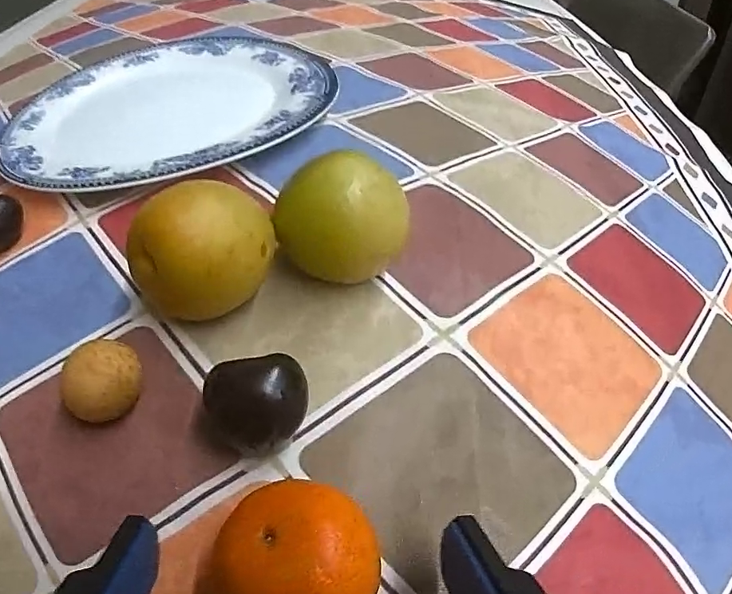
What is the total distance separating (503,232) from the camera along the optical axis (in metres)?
0.23

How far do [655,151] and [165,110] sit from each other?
0.36 meters

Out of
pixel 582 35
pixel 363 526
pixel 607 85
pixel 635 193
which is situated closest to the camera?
pixel 363 526

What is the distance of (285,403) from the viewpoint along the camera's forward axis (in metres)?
0.13

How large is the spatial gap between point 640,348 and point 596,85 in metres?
0.35

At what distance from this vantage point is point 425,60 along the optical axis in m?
0.38

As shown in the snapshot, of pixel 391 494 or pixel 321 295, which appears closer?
pixel 391 494

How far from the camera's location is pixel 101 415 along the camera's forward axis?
0.13m

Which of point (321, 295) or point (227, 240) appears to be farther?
point (321, 295)

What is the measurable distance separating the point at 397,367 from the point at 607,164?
0.778 ft

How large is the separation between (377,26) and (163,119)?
0.890 ft

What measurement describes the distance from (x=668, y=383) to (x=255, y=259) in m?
0.17

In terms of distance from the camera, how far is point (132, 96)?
0.965 feet

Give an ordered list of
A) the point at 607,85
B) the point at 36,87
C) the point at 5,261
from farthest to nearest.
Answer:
1. the point at 607,85
2. the point at 36,87
3. the point at 5,261

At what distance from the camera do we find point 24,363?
149 mm

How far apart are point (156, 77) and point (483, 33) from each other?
34.9cm

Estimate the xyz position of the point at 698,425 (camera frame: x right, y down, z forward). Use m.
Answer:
(0.142, 0.045, 0.168)

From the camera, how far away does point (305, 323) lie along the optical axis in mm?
175

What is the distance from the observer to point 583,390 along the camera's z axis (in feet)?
0.56

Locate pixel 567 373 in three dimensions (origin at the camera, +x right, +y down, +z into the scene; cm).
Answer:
(7.7, 2.6, 17.5)

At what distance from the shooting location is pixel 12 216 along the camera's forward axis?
0.18m

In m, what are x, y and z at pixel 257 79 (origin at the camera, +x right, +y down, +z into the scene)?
(-0.068, -0.152, 0.310)
